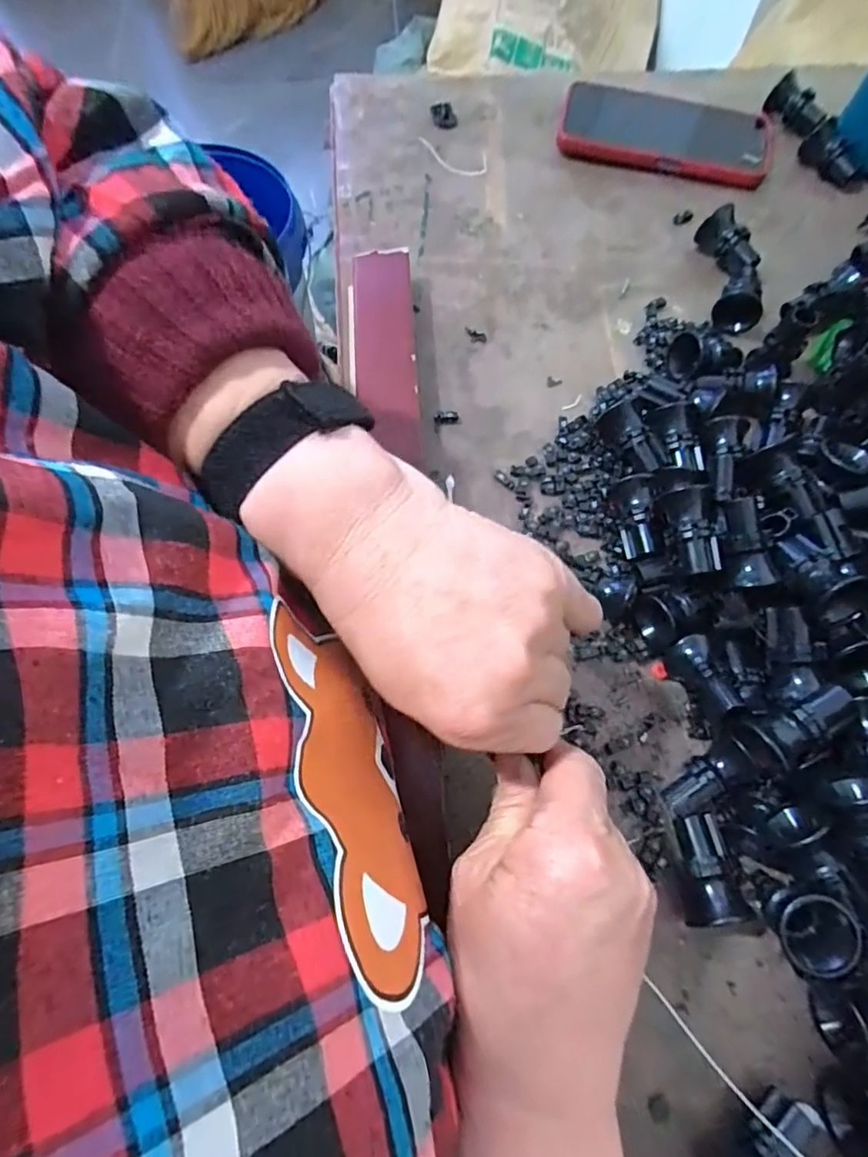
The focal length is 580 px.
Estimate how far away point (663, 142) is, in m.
0.464
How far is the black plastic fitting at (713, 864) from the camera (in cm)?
26.9
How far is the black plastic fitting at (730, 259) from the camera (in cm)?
40.9
